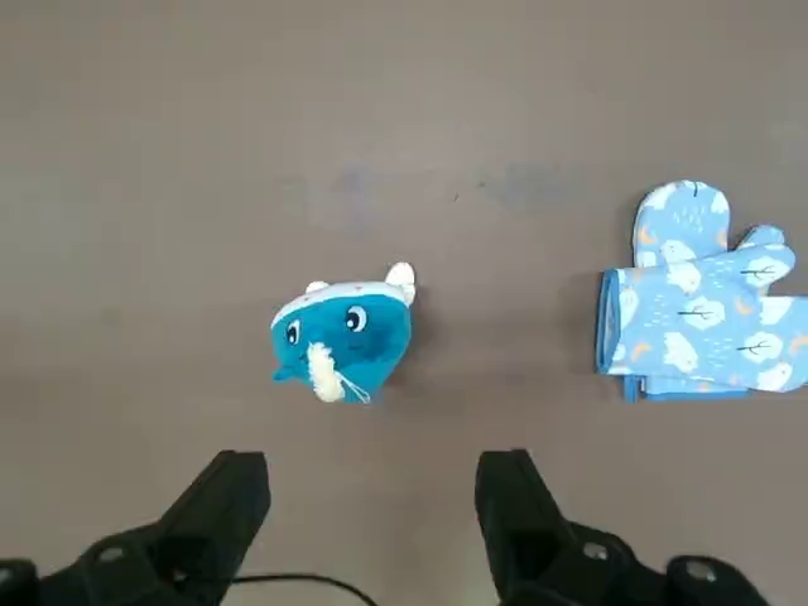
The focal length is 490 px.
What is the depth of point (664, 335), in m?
0.569
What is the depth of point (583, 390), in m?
0.622
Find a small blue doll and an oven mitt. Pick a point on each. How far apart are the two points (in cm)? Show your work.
Small blue doll: pixel (341, 337), depth ≈ 43.8 cm
Oven mitt: pixel (695, 321), depth ≈ 56.2 cm
Gap in the image plane ≈ 39.2 cm
Depth gap = 56.2 − 43.8 = 12.4 cm
Distance = √(gap in the image plane² + depth gap²) = √(39.2² + 12.4²) = 41.1 cm
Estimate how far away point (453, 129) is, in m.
0.580
